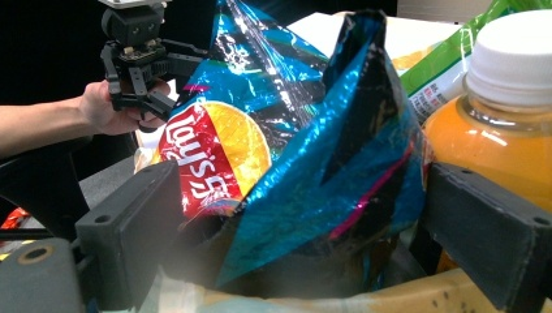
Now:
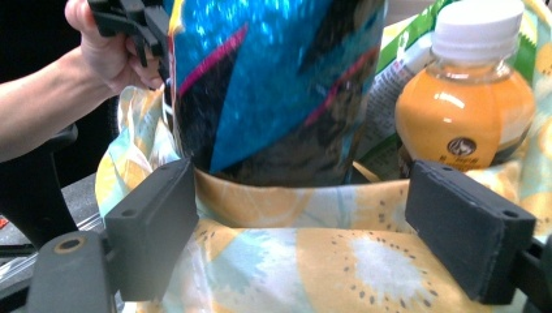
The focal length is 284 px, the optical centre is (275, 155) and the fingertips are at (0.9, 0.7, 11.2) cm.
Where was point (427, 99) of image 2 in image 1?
[458, 137]
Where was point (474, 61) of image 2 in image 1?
[524, 107]
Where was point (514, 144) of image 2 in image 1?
out of view
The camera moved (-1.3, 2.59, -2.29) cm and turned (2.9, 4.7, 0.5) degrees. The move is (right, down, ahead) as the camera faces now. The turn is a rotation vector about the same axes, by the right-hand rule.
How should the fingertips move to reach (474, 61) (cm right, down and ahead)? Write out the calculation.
Same point in image 1: (524, 107)
Lens distortion: small
Without the rotation = (524, 107) rotated by (-2.9, -4.7, -0.5) degrees = (484, 122)
Parallax in y = 122 - 61 = 61 px
Pixels from centre = 122 - 155 = -33 px
Depth = (focal length * move down - pixels from centre * move ahead) / parallax = (284 * 2.59 - (-33) * (-2.29)) / 61 = (735.56 - 75.57) / 61 = 659.99 / 61 = 10.8 cm
Right of the camera = (x - centre x) * depth / focal length = (474 - 275) * 10.8 / 284 = 7.6 cm
Down from the camera = (y - centre y) * depth / focal length = (61 - 155) * 10.8 / 284 = -3.6 cm
From the fingertips = (right, down, depth) - fingertips = (7.6, -3.6, 10.8) - (0.9, 0.7, 11.2) = (6.7, -4.3, -0.4) cm
Between the fingers? no
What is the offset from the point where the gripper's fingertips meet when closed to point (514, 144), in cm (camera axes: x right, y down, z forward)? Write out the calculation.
Same point in image 1: out of view, so can't triangulate
Depth by eye ~ 12.4 cm
Right of the camera ~ 10.6 cm
Down from the camera ~ -0.5 cm
From the fingertips = (right, down, depth) - fingertips = (10.6, -0.5, 12.4) - (0.9, 0.7, 11.2) = (9.7, -1.2, 1.2) cm
Between the fingers? no
